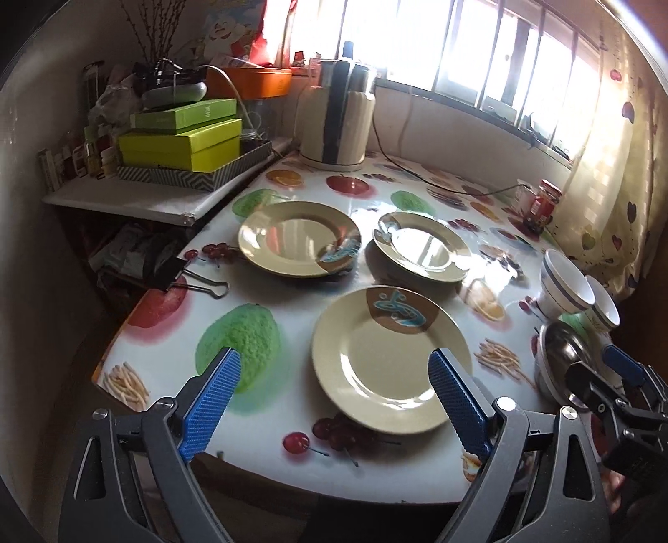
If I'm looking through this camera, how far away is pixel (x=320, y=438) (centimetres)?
16.0 cm
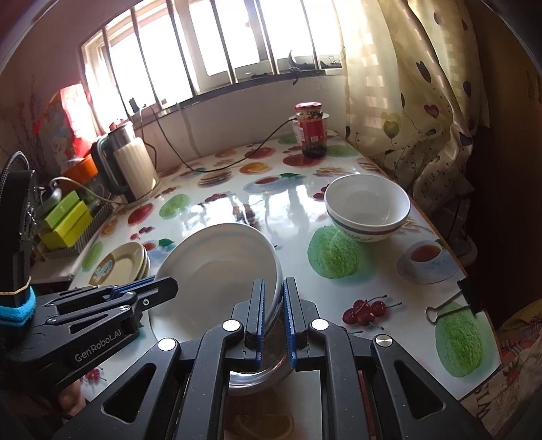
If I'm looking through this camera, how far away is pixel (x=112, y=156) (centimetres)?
41.8 cm
